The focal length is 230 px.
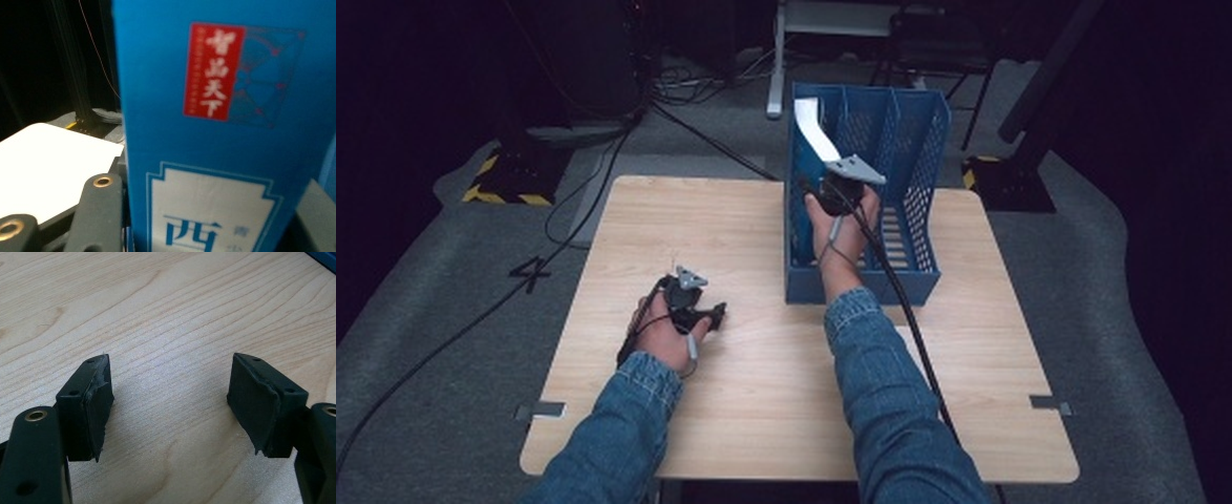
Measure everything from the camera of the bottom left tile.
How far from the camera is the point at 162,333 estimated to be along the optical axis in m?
0.126

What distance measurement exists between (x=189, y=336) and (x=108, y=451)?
0.236 ft

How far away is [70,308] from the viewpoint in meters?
0.131

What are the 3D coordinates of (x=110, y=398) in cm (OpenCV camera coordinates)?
(-2.6, 0.9, 10.0)

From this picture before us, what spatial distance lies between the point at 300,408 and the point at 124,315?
100mm

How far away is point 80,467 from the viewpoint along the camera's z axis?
0.093m

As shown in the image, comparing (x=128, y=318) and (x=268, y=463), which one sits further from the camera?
(x=128, y=318)

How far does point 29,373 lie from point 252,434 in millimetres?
105

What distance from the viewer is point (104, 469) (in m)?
0.093

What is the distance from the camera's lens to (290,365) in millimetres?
120

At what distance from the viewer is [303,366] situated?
0.120m

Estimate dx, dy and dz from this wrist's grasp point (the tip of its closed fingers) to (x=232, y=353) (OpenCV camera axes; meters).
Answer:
(0.035, -0.008, 0.014)

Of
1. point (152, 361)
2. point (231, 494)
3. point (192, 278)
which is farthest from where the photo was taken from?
point (192, 278)

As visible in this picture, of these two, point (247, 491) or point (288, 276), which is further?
point (288, 276)

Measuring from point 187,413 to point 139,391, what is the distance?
0.025 m

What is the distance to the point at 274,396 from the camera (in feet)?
0.215

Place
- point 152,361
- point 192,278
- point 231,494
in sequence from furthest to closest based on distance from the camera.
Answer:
1. point 192,278
2. point 152,361
3. point 231,494

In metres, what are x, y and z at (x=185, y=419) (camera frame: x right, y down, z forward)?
(0.008, 0.019, 0.105)

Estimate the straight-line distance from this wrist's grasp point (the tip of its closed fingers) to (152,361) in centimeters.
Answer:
1.2

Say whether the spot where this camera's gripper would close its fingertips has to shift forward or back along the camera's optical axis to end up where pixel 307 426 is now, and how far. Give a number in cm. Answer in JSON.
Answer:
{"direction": "back", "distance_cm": 4.3}

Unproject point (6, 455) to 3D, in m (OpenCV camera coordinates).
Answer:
(-0.038, 0.018, 0.052)

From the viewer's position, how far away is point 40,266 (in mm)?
145

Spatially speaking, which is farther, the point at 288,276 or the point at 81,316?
the point at 288,276

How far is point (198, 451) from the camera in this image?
3.89 inches

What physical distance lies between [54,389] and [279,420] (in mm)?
96

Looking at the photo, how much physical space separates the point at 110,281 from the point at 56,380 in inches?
2.82

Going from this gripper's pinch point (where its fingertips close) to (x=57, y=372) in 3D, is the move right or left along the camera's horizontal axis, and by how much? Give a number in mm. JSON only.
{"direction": "left", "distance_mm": 55}
